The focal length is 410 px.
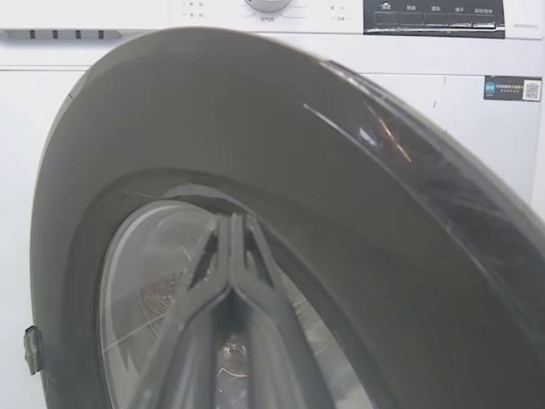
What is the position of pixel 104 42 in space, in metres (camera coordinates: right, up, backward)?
(-0.169, 0.163, -0.391)

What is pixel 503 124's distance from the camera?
45.5cm

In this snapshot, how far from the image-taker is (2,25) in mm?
373

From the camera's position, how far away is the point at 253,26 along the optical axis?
1.351 ft

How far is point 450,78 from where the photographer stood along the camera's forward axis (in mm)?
442

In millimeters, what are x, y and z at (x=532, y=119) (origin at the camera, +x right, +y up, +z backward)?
(283, 93, -458)

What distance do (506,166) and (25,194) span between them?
0.512 meters

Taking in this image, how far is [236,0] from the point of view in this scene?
40.9 centimetres

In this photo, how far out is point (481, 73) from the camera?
446 mm

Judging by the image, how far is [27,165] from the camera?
39.2cm

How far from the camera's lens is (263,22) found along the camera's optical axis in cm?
41.4

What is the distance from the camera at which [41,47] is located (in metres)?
0.383

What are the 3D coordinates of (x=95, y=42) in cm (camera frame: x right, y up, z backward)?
(-17.8, 16.3, -39.0)
